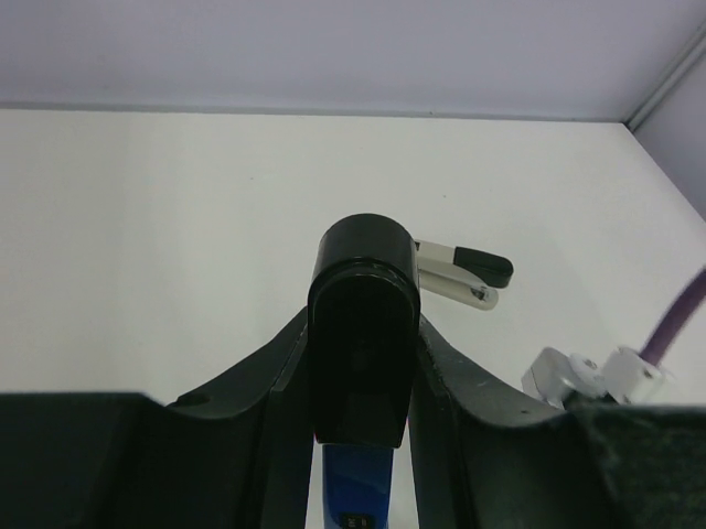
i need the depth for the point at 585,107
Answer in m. 0.779 m
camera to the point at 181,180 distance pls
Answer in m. 0.502 m
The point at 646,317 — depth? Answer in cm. 53.0 cm
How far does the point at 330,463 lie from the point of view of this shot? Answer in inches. 5.0 in
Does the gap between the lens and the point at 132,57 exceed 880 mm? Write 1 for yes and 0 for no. 0
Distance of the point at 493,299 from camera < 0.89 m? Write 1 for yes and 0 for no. 1
